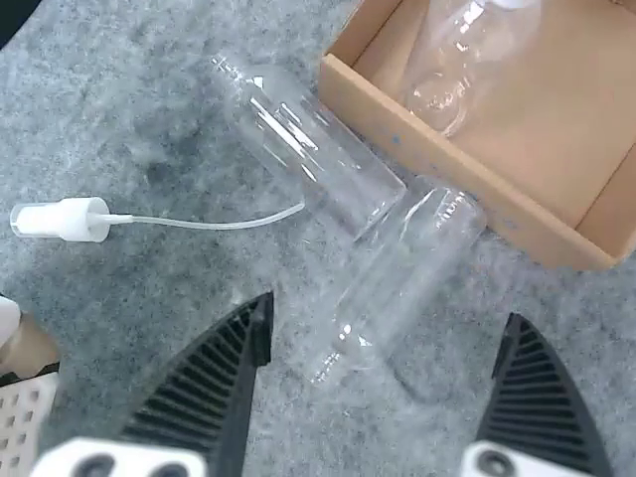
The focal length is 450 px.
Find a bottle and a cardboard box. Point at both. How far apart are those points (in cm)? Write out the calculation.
Bottle: at (290, 131), depth ≈ 24.4 cm
Cardboard box: at (544, 153), depth ≈ 24.9 cm
Offset in the image plane ≈ 14.0 cm
Depth offset = 24.9 - 24.4 = 0.5 cm
Total distance = sqrt(offset in the image plane^2 + depth offset^2) = sqrt(14.0^2 + 0.5^2) = 14.0 cm
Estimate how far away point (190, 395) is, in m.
0.094
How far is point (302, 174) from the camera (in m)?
0.243
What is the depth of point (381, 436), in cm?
22.9
